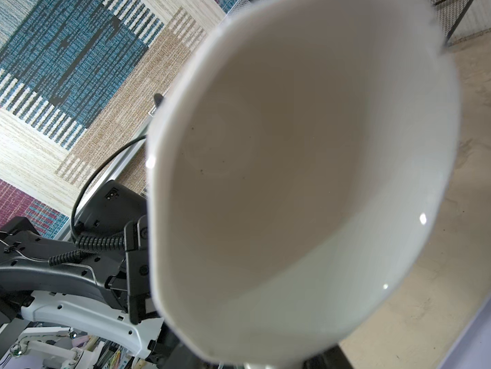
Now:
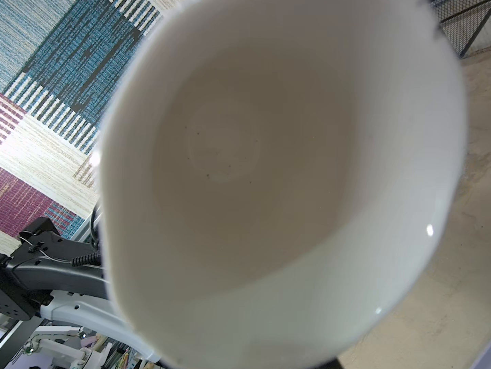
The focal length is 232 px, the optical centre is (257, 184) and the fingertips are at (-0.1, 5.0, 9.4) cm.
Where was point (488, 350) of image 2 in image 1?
[467, 331]
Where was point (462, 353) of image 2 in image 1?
[443, 334]
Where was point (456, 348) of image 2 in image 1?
[438, 330]
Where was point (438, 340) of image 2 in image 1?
[421, 323]
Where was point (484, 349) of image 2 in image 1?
[464, 330]
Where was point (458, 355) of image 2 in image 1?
[440, 337]
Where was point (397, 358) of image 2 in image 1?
[383, 342]
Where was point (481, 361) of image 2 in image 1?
[460, 342]
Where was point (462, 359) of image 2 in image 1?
[443, 340]
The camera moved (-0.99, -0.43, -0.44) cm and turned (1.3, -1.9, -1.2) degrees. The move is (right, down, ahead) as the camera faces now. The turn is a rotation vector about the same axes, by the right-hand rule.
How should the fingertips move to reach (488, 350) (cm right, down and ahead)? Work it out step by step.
Same point in image 1: (467, 331)
Lens distortion: small
With the camera's turn undone = (467, 331) rotated by (-1.3, 1.9, 1.2) degrees = (481, 348)
Disparity in x = 481 − 488 = -7 px, too small to triangulate
Estimated depth ≈ 20.7 cm
Right of the camera ≈ 20.8 cm
Down from the camera ≈ 13.9 cm
Offset = (right, down, depth) − fingertips = (20.8, 13.9, 20.7) − (-0.1, 5.0, 9.4) = (20.9, 8.9, 11.3) cm
Between the fingers? no
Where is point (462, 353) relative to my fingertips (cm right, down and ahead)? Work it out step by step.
Same point in image 1: (443, 334)
Lens distortion: small
With the camera's turn undone = (443, 334) rotated by (-1.3, 1.9, 1.2) degrees = (456, 350)
Disparity in x = 456 − 462 = -6 px, too small to triangulate
Estimated depth ≈ 22.6 cm
Right of the camera ≈ 20.1 cm
Down from the camera ≈ 15.5 cm
Offset = (right, down, depth) − fingertips = (20.1, 15.5, 22.6) − (-0.1, 5.0, 9.4) = (20.2, 10.5, 13.2) cm
Between the fingers? no
